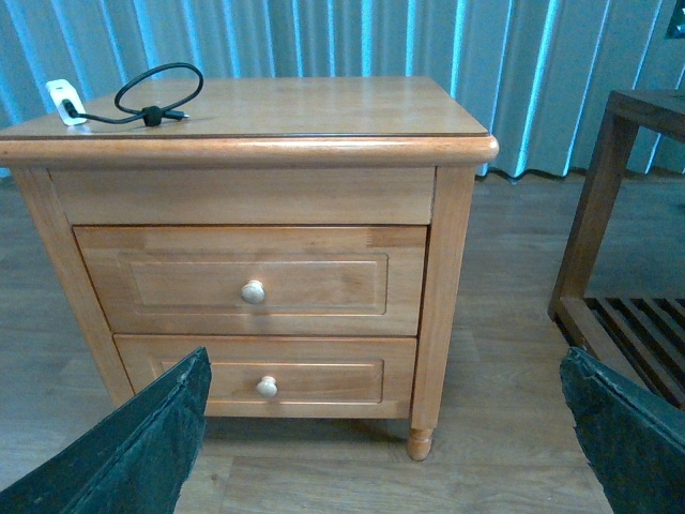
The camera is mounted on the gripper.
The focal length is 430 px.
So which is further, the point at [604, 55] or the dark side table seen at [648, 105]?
the point at [604, 55]
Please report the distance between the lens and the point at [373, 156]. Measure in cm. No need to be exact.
39 cm
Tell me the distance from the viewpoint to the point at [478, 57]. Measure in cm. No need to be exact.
144 cm
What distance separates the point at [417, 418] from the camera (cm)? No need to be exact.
59 cm
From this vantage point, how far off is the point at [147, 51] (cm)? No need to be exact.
145 cm
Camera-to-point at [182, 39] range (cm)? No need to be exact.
144 cm
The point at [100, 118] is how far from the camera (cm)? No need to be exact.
42 cm
